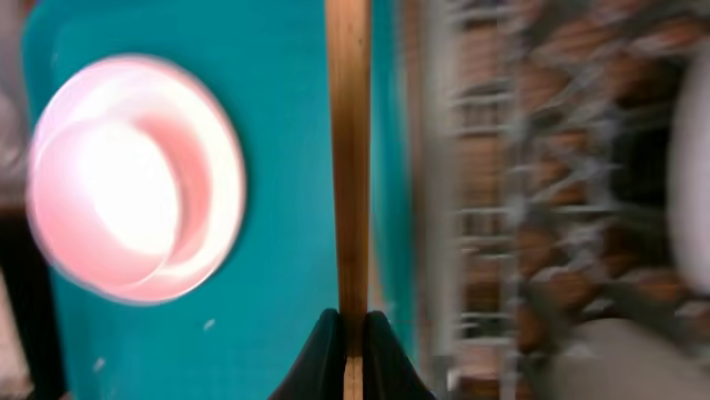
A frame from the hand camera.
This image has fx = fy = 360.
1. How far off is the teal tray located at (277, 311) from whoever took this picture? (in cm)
That's 28.4 centimetres.
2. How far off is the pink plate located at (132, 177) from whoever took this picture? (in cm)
That's 27.5 centimetres.
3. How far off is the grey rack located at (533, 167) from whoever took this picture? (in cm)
That's 23.4 centimetres.
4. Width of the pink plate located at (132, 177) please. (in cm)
Looks like 16.2 centimetres.
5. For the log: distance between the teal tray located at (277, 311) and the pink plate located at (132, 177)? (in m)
approx 0.153 metres
